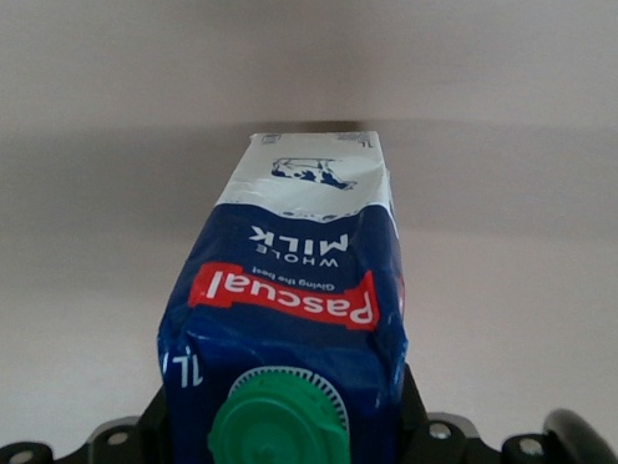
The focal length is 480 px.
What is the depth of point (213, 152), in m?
0.326
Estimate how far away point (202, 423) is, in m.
0.124
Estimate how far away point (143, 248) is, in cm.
37.1
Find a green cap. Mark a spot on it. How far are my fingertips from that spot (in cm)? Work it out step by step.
Where the fingertips would meet: at (291, 382), depth ≈ 16.4 cm
Green cap: at (279, 447), depth ≈ 11.6 cm
Ahead = object depth − fingertip depth = 11.6 − 16.4 = -4.8 cm
Right of the fingertips ≈ 0.0 cm
Down from the fingertips ≈ -0.1 cm
Straight-line distance = √(ahead² + right² + down²) = √((-4.8)² + 0.0² + (-0.1)²) = 4.8 cm
